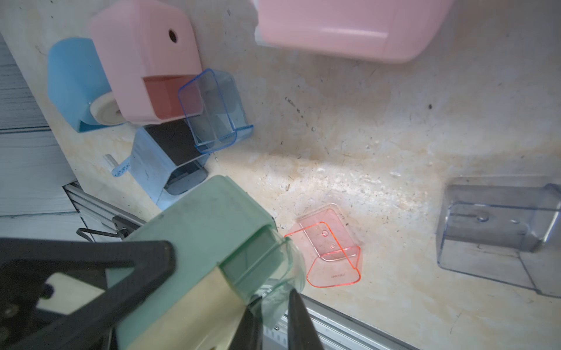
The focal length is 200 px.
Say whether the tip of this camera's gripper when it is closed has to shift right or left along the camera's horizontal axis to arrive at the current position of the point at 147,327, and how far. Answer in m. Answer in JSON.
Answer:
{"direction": "left", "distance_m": 0.049}

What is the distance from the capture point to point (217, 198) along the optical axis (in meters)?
0.10

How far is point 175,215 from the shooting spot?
0.10m

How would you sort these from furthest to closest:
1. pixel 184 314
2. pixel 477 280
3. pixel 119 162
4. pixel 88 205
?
pixel 88 205 > pixel 119 162 > pixel 477 280 > pixel 184 314

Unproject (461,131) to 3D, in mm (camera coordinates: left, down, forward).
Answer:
(-114, -32, 121)

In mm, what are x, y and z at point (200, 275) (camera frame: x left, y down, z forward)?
(31, 34, 80)

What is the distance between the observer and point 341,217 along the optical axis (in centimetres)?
18.6

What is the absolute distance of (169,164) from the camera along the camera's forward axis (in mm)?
181

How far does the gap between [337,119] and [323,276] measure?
168 millimetres

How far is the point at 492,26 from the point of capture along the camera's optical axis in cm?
9.8

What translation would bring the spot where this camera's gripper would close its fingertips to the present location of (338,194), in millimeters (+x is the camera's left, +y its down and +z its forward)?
(-55, -44, 82)

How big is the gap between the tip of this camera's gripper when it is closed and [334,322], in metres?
0.21

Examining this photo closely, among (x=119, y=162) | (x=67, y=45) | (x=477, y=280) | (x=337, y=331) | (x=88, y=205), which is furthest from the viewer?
(x=88, y=205)

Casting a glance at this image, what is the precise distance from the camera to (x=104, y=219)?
1.501 feet

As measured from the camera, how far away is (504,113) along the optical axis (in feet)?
0.36

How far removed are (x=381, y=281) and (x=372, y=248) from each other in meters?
0.04

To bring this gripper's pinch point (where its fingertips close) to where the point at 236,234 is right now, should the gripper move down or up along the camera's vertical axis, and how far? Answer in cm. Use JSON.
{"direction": "up", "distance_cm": 3.0}

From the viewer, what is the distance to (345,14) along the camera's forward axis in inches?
2.53

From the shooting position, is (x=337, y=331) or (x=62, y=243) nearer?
(x=62, y=243)

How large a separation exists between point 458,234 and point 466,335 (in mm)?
110

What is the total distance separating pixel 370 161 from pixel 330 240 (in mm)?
87

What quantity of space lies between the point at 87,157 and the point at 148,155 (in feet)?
1.03

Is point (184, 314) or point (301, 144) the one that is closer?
point (184, 314)

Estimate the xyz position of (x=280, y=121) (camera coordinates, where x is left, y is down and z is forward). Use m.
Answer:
(-0.003, -0.053, 0.171)

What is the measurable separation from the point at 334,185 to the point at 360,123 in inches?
2.09

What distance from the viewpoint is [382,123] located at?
0.453 ft

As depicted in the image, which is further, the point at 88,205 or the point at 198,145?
the point at 88,205
